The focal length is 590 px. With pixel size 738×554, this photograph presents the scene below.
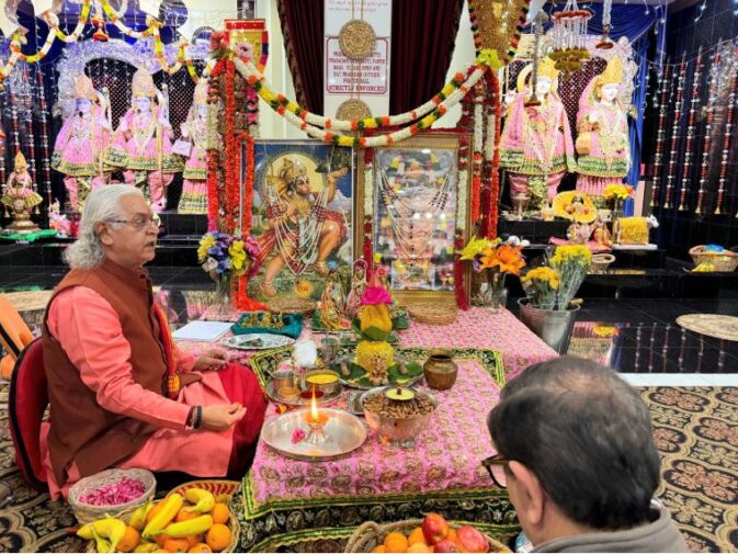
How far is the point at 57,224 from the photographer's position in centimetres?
951

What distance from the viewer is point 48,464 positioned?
2549 mm

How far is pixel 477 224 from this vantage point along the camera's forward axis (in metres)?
4.09

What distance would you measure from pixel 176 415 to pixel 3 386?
276 centimetres

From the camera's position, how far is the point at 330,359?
2897 millimetres

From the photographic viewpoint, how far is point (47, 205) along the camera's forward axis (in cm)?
1076

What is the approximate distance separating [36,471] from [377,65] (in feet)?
11.6

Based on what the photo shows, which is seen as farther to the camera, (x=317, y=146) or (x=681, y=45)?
(x=681, y=45)

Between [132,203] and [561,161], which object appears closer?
[132,203]

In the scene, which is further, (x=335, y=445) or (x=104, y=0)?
(x=104, y=0)

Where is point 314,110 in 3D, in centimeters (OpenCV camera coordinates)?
(-44, -135, 479)

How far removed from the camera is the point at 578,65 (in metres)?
5.13

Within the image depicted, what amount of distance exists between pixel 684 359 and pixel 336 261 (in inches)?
129

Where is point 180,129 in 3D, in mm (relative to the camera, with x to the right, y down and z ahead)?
(-3400, -2649, 10667)

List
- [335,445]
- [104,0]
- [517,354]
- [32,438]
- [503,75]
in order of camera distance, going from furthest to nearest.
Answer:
1. [503,75]
2. [104,0]
3. [517,354]
4. [32,438]
5. [335,445]

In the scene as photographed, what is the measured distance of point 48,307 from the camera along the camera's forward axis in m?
2.24

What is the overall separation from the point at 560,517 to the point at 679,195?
10.3 m

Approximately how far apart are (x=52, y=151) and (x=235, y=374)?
977 centimetres

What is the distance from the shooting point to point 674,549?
90 cm

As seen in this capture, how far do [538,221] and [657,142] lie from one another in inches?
121

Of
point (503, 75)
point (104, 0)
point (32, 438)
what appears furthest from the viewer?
point (503, 75)

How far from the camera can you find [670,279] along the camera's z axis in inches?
303

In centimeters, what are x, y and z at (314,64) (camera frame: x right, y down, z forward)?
(-43, -168, 469)
